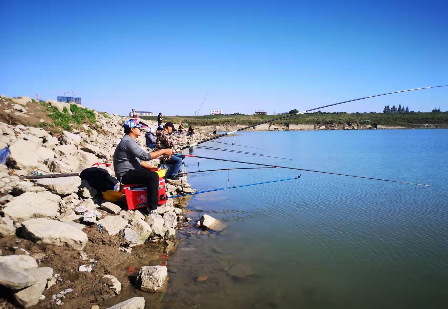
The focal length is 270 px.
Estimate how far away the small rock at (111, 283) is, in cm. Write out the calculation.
Opposite edges: (103, 275), (120, 293)
Actual size ≈ 35.2 cm
Apparent size = √((120 - 103)² + (293 - 275)²) = 25 px
Depth = focal length · actual size / apparent size = 270 · 35.2 / 25 = 380.2 cm
